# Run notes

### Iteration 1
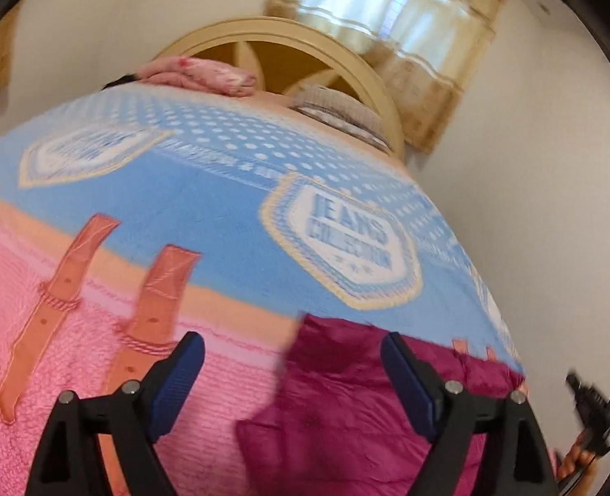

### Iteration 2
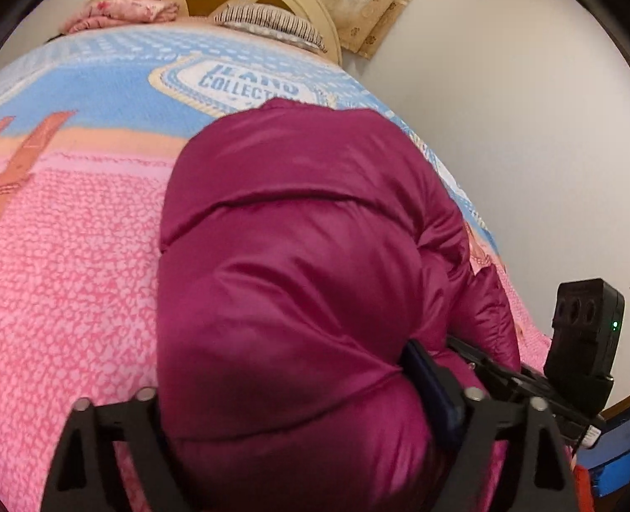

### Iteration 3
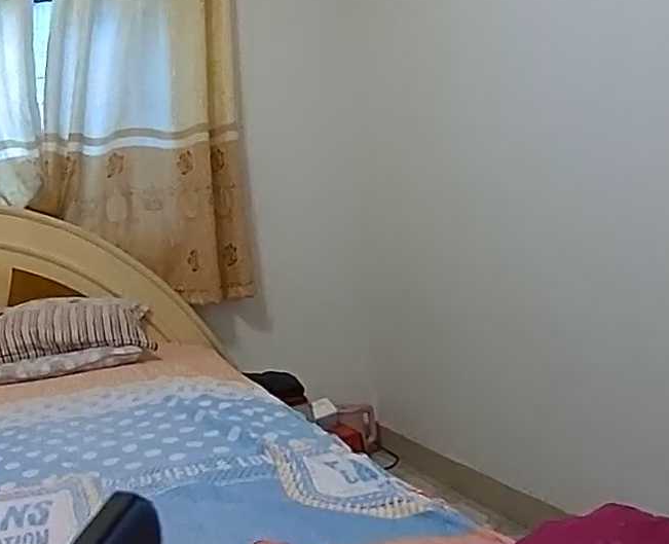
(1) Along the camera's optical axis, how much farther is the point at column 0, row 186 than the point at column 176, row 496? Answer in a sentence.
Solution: The additional distance from the camera to the point at column 0, row 186, beyond the point at column 176, row 496, is 105.6 cm.
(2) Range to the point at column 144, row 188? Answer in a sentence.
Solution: The image puts the point at column 144, row 188 at a depth of 212.2 cm.
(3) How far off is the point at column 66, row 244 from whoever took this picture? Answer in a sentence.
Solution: From the look of it, the point at column 66, row 244 is 196.4 cm from the camera.
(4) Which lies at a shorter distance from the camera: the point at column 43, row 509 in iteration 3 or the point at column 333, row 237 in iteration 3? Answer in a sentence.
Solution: Looking at the point at column 43, row 509 in iteration 3 and the point at column 333, row 237 in iteration 3, what sits nearer the lens is the point at column 43, row 509 in iteration 3.
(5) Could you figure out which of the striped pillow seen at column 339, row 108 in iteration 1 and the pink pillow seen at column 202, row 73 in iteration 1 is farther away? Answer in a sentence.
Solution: Comparing the pink pillow seen at column 202, row 73 in iteration 1 and the striped pillow seen at column 339, row 108 in iteration 1, the more distant object is the striped pillow.
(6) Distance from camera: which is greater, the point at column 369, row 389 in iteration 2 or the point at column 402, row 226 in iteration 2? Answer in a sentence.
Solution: Checking the point at column 369, row 389 in iteration 2 against the point at column 402, row 226 in iteration 2, the farther from the camera turns out to be the point at column 402, row 226 in iteration 2.
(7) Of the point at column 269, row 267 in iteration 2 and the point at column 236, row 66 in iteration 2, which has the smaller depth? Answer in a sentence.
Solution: Between the point at column 269, row 267 in iteration 2 and the point at column 236, row 66 in iteration 2, the one closer to the camera is the point at column 269, row 267 in iteration 2.
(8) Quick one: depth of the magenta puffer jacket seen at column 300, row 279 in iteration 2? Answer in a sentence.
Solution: The magenta puffer jacket seen at column 300, row 279 in iteration 2 sits 7.4 cm from the camera.
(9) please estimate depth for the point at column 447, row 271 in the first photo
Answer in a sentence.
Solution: The estimated depth of the point at column 447, row 271 in the first photo from the camera is 54.2 cm.
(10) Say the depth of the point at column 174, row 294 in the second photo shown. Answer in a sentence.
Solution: From the look of it, the point at column 174, row 294 in the second photo shown is 7.6 cm from the camera.
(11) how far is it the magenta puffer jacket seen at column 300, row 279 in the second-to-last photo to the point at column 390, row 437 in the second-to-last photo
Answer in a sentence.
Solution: Measured in 3D, the distance from the magenta puffer jacket seen at column 300, row 279 in the second-to-last photo to the point at column 390, row 437 in the second-to-last photo is 5.9 cm.
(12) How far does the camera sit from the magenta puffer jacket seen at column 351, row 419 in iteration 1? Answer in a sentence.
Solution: Along the camera's viewing axis, the magenta puffer jacket seen at column 351, row 419 in iteration 1 is 18.4 cm out.
